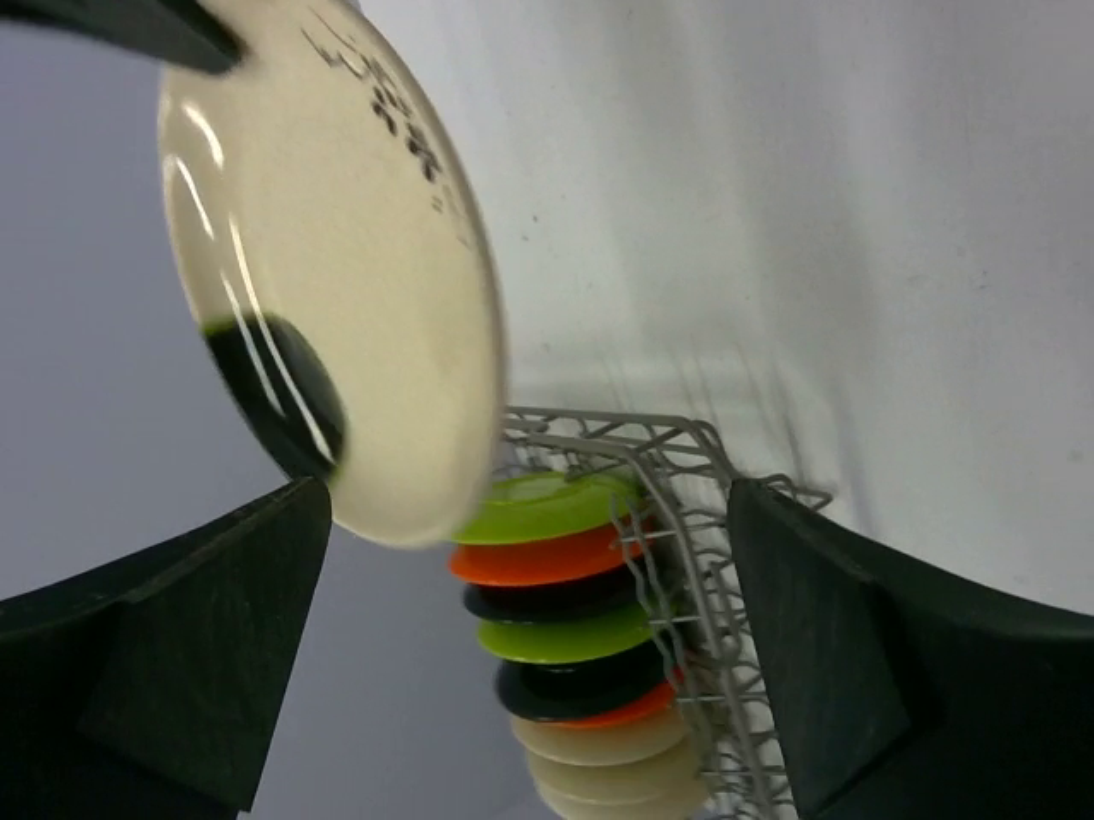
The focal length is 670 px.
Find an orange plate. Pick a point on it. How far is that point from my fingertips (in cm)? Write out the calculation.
Where the fingertips would meet: pixel (525, 492), depth ≈ 14.9 cm
Orange plate: pixel (587, 554), depth ≈ 41.9 cm
Forward = object depth − fingertip depth = 41.9 − 14.9 = 27.0 cm
Right of the fingertips ≈ 2.8 cm
Down from the fingertips ≈ 6.8 cm
Straight-line distance = √(forward² + right² + down²) = √(27.0² + 2.8² + 6.8²) = 28.0 cm
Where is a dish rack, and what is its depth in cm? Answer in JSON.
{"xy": [689, 593], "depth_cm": 45.5}
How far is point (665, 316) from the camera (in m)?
0.380
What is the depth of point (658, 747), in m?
0.454
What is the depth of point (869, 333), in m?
0.268
